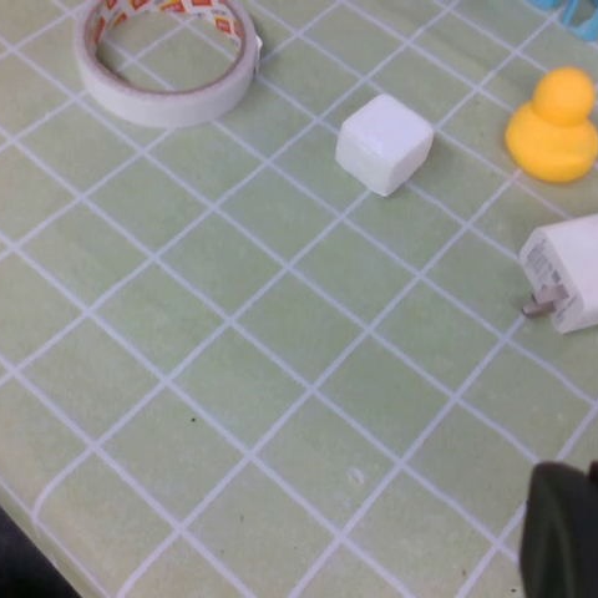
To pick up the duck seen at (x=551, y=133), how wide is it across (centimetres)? 4.5cm.
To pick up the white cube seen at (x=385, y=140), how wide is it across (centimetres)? 4.4cm.
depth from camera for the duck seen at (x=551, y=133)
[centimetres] 38.5cm.
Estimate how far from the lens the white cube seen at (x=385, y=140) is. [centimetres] 37.1cm.
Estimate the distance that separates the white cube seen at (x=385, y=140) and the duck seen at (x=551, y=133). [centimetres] 8.7cm.
